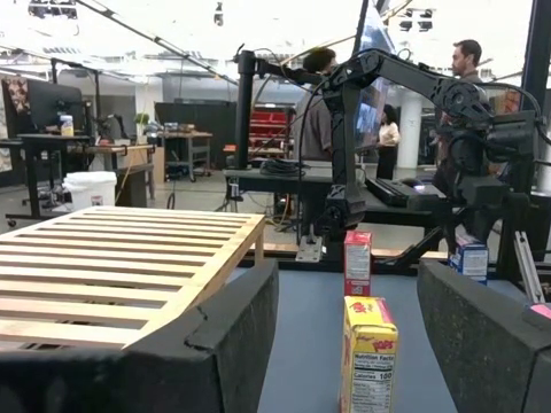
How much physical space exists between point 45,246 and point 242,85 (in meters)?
0.98

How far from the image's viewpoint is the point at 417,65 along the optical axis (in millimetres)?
611

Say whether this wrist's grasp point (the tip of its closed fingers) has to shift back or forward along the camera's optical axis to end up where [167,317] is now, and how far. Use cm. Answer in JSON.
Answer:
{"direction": "forward", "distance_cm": 13.5}

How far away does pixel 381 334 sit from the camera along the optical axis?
0.31 m

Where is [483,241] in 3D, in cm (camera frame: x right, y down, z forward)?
(33.5, 5.6, 56.4)

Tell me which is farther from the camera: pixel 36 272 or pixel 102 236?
pixel 102 236

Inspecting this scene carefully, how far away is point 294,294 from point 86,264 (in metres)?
0.40

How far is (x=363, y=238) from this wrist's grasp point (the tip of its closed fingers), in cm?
49.5

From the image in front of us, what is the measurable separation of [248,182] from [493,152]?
2.706ft

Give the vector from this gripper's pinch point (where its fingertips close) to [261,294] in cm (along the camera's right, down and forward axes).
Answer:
(-2.5, -0.1, -2.4)

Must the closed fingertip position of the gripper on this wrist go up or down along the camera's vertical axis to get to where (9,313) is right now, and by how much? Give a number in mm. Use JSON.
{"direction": "down", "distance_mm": 48}

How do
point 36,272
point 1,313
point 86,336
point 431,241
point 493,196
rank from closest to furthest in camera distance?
point 86,336 → point 1,313 → point 36,272 → point 493,196 → point 431,241

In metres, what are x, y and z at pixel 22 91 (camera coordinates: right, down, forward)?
(-2.448, -1.122, 3.881)

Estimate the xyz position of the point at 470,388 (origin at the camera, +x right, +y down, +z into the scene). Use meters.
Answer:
(0.040, 0.038, 0.073)

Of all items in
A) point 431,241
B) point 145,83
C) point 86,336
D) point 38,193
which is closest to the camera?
point 86,336

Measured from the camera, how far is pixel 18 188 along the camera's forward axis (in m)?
5.71

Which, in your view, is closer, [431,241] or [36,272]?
[36,272]

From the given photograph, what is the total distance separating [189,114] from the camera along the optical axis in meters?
5.92

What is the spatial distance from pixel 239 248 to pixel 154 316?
162 mm

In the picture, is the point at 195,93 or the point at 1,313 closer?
the point at 1,313

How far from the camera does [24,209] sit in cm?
465.7

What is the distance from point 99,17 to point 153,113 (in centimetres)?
140.2

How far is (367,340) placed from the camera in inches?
12.17

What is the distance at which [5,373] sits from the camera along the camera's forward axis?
3.8 centimetres

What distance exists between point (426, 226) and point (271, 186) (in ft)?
1.67

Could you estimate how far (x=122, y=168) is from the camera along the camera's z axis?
4.70 meters

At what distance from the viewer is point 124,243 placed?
0.39 m
